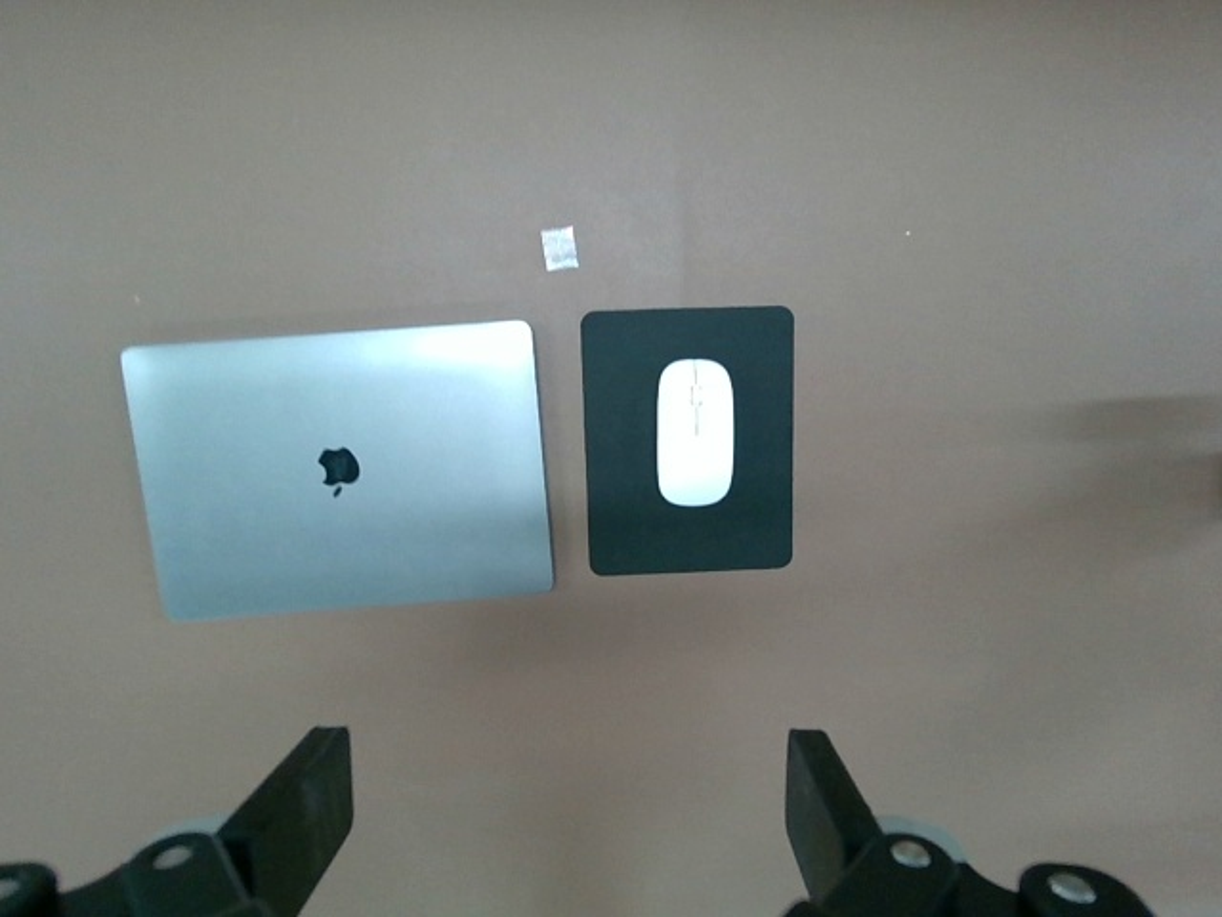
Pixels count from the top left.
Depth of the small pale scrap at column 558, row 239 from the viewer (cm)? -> Around 54.8 centimeters.
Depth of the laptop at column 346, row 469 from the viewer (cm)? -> Around 55.8 centimeters.
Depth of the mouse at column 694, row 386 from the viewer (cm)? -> Around 56.8 centimeters.
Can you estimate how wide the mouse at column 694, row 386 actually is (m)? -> Around 0.060 meters.
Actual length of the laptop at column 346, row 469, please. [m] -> Around 0.302 meters.
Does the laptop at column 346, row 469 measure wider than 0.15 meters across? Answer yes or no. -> Yes.
